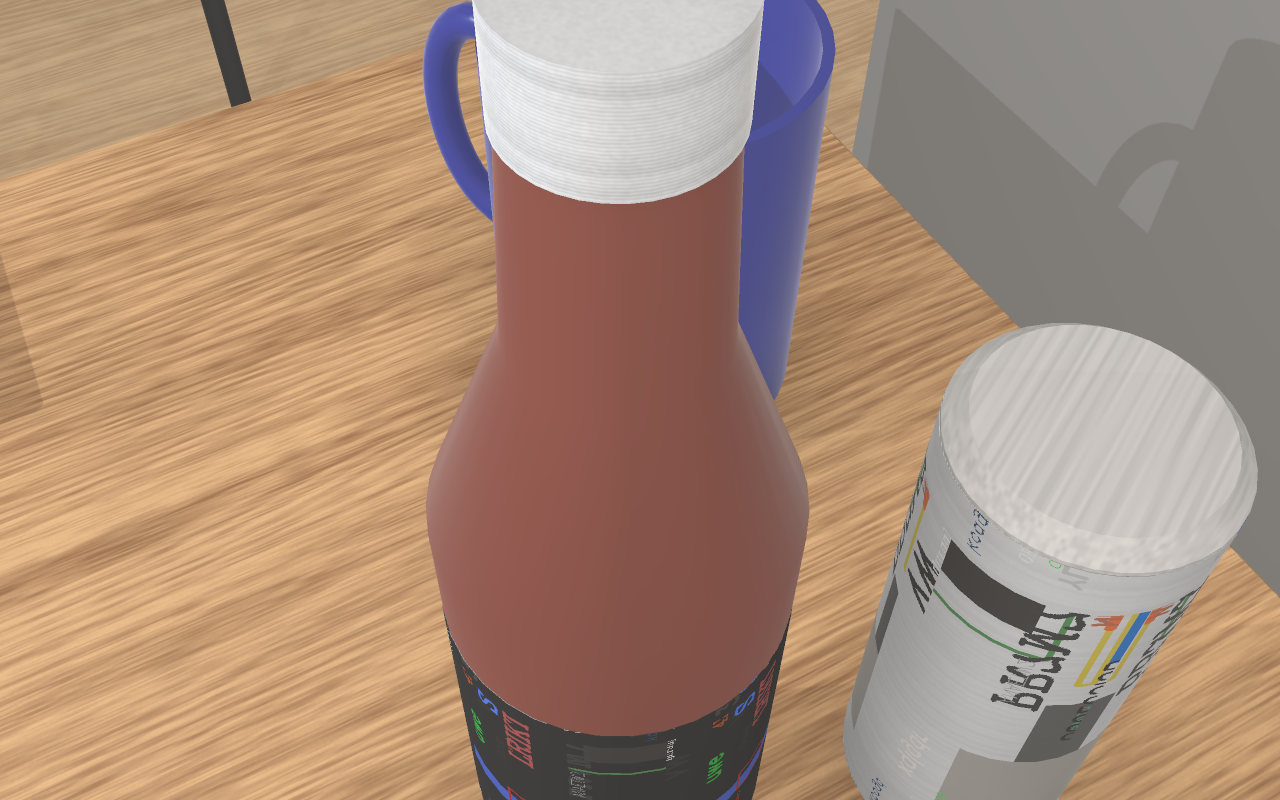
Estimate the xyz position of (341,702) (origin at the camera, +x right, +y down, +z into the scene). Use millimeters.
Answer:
(-75, 76, 335)

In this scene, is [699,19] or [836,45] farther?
[836,45]

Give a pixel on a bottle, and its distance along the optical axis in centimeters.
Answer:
(617,418), 16.7 centimeters

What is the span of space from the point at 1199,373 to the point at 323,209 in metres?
0.301

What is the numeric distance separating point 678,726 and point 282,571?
18.1 centimetres

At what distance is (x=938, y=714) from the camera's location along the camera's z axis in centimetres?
26.5

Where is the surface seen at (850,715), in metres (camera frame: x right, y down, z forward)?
(0.050, 0.075, 0.315)

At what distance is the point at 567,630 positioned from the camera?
0.613ft

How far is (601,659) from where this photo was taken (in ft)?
0.620

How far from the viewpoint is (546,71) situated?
0.128 meters

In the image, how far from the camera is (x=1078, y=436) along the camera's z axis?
0.727 feet

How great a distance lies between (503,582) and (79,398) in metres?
0.254

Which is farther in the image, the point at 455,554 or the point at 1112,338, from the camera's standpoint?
the point at 1112,338

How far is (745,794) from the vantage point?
26.2 centimetres

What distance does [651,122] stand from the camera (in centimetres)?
13.1

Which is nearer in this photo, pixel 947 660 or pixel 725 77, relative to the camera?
pixel 725 77

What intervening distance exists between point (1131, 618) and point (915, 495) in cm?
4.4

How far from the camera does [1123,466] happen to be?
0.218m
